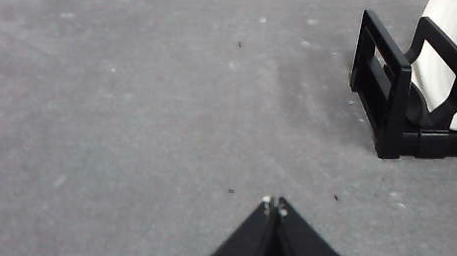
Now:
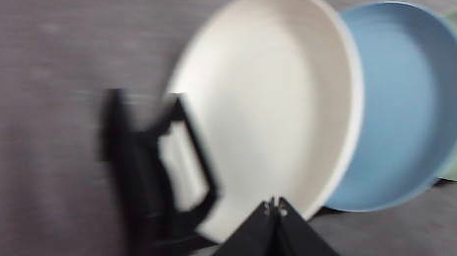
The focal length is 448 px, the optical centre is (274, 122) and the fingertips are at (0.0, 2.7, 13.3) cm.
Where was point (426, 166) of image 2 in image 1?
out of view
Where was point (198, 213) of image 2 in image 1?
[450, 101]
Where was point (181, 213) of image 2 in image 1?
[432, 110]
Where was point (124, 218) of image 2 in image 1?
[374, 123]
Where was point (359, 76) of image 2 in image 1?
out of view
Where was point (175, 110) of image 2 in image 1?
[424, 26]
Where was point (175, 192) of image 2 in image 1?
[426, 100]
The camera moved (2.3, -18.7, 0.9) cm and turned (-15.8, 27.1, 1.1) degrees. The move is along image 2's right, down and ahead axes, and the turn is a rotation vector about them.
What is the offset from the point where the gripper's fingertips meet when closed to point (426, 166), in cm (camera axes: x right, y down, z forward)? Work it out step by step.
Same point in image 1: out of view, so can't triangulate
Depth by eye ≈ 37.0 cm
Right of the camera = (x − centre x) × depth / focal length = (426 − 274) × 37.0 / 448 = 12.6 cm
Down from the camera = (y − centre y) × depth / focal length = (166 − 122) × 37.0 / 448 = 3.6 cm
Offset = (right, down, depth) − fingertips = (12.6, 3.6, 37.0) − (0.0, 2.7, 13.3) = (12.6, 0.9, 23.7) cm
Would closing now pinch that exact spot? no
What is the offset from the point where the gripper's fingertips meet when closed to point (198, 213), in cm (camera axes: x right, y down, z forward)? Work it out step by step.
Same point in image 1: (450, 101)
Lens distortion: small
Corrected for the turn = (450, 101) rotated by (15.8, -27.1, -1.1) degrees = (230, -26)
Disparity in y = -26 − 213 = -239 px
Pixels from centre = -26 − 122 = -148 px
Depth = (focal length × move down − pixels from centre × move ahead) / disparity = (448 × (-18.7) − (-148) × 0.9) / (-239) = (-8377.6 − (-133.2)) / (-239) = -8244.4 / (-239) = 34.5 cm
Right of the camera = (x − centre x) × depth / focal length = (198 − 274) × 34.5 / 448 = -5.9 cm
Down from the camera = (y − centre y) × depth / focal length = (213 − 122) × 34.5 / 448 = 7.0 cm
Offset = (right, down, depth) − fingertips = (-5.9, 7.0, 34.5) − (0.0, 2.7, 13.3) = (-5.9, 4.3, 21.2) cm
Would closing now pinch that exact spot? no
